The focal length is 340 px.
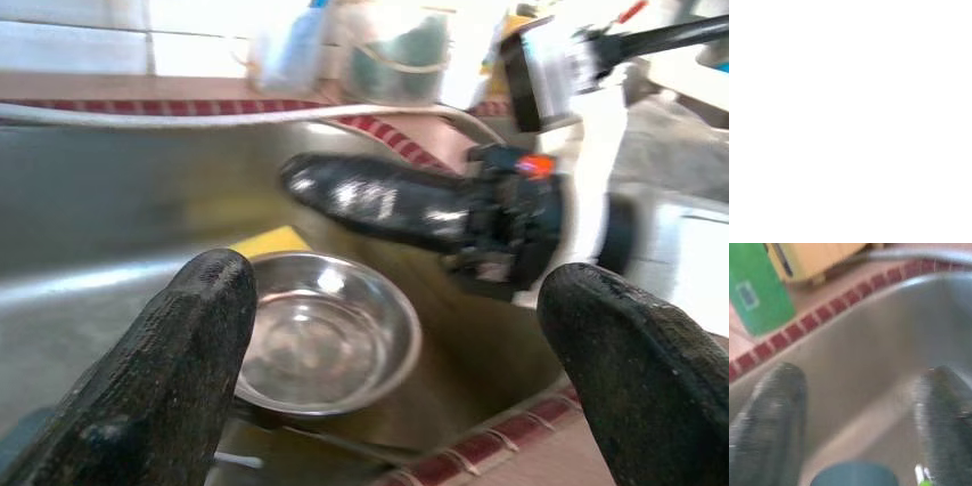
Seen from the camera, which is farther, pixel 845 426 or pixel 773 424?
pixel 845 426

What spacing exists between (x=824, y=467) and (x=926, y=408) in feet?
0.99

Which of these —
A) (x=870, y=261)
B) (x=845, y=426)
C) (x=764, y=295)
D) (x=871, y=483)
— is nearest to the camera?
(x=871, y=483)

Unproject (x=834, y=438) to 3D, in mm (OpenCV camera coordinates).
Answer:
(-19, 83, 382)

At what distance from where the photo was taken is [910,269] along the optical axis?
37.2 centimetres

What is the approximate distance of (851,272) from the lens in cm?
43.6

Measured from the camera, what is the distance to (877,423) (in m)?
0.40

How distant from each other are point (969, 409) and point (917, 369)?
33.6 centimetres

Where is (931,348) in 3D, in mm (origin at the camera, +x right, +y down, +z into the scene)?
(91, -19, 387)

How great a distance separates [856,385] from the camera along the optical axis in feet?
1.28

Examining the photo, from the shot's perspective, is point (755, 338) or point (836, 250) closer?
point (755, 338)

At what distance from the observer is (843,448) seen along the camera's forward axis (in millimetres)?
380

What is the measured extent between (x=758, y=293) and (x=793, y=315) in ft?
0.15

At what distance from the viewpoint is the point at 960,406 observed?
0.08 m

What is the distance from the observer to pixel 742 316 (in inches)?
14.19

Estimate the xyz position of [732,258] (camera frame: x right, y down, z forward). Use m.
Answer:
(-0.116, -0.104, 0.328)

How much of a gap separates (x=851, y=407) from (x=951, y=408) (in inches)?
12.51

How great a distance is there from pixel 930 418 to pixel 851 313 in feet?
0.98

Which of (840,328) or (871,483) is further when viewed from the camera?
(840,328)

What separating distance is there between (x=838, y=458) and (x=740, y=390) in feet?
0.43

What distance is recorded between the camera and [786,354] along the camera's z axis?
0.34 meters

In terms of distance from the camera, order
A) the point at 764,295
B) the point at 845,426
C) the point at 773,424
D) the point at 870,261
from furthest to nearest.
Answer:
the point at 870,261 > the point at 845,426 > the point at 764,295 > the point at 773,424

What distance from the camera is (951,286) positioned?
339 millimetres
